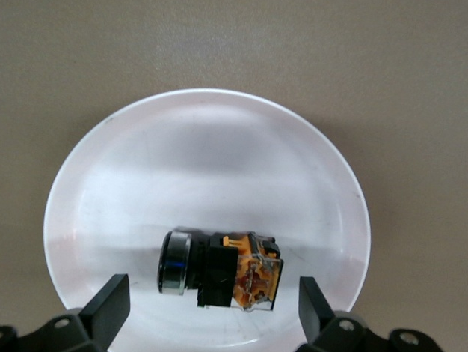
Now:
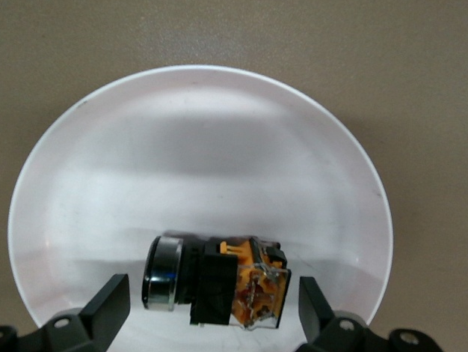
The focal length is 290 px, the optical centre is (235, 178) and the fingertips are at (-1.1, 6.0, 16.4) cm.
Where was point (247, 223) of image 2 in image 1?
[246, 220]
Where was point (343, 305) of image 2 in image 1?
[331, 293]
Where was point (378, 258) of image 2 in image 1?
[359, 251]
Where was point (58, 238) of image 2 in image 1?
[83, 233]
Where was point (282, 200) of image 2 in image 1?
[276, 200]
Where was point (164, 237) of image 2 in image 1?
[175, 232]
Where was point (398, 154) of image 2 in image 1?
[377, 161]
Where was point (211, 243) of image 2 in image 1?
[215, 237]
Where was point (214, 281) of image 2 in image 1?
[218, 269]
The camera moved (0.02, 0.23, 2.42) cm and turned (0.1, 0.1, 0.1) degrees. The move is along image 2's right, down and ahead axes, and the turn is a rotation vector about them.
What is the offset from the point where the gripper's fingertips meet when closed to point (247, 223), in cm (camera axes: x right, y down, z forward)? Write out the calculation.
Match in image 1: (246, 220)
Lens distortion: small
Corrected for the turn = (246, 220) rotated by (-0.1, -0.1, -0.1) degrees = (246, 220)
Disparity in y = 220 - 223 = -3 px, too small to triangulate
Estimated depth ≈ 15.4 cm
Right of the camera = (x - centre x) · depth / focal length = (247 - 235) · 15.4 / 290 = 0.6 cm
Down from the camera = (y - centre y) · depth / focal length = (223 - 178) · 15.4 / 290 = 2.4 cm
From the fingertips = (right, down, depth) - fingertips = (0.6, 2.4, 15.4) - (-1.1, 6.0, 16.4) = (1.7, -3.6, -1.0) cm
Between the fingers? no
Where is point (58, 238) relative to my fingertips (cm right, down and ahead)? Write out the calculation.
Match in image 1: (83, 233)
Lens distortion: small
Corrected for the turn = (83, 233) rotated by (-0.1, -0.1, -0.1) degrees = (82, 234)
Disparity in x = 82 - 58 = 24 px
Pixels from centre = 82 - 235 = -153 px
Depth = (focal length · move right - pixels from centre · move ahead) / disparity = (290 · 0.02 - (-153) · 2.42) / 24 = (5.8 - (-370.26)) / 24 = 376.06 / 24 = 15.7 cm
Right of the camera = (x - centre x) · depth / focal length = (58 - 235) · 15.7 / 290 = -9.6 cm
Down from the camera = (y - centre y) · depth / focal length = (238 - 178) · 15.7 / 290 = 3.2 cm
From the fingertips = (right, down, depth) - fingertips = (-9.6, 3.2, 15.7) - (-1.1, 6.0, 16.4) = (-8.5, -2.8, -0.7) cm
Between the fingers? no
